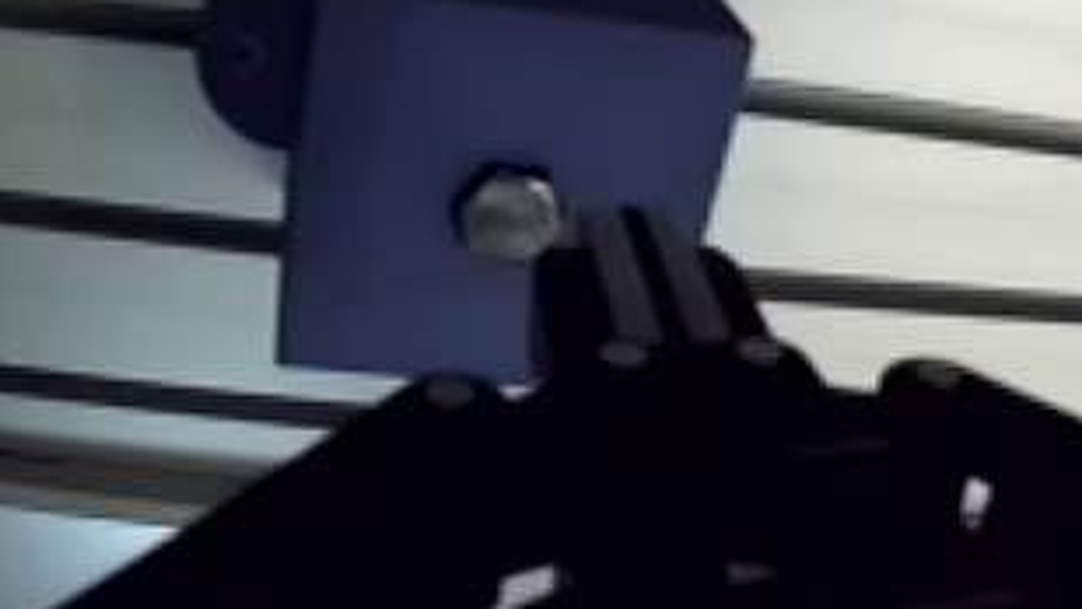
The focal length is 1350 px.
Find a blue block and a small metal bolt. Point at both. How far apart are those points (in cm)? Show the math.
Blue block: pixel (526, 36), depth ≈ 22.2 cm
Small metal bolt: pixel (509, 211), depth ≈ 23.3 cm
Offset in the image plane ≈ 3.0 cm
Depth offset = 23.3 - 22.2 = 1.1 cm
Straight-line distance = √(offset in the image plane² + depth offset²) = √(3.0² + 1.1²) = 3.2 cm
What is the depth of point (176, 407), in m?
0.339
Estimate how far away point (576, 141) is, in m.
0.230
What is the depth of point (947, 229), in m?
0.325
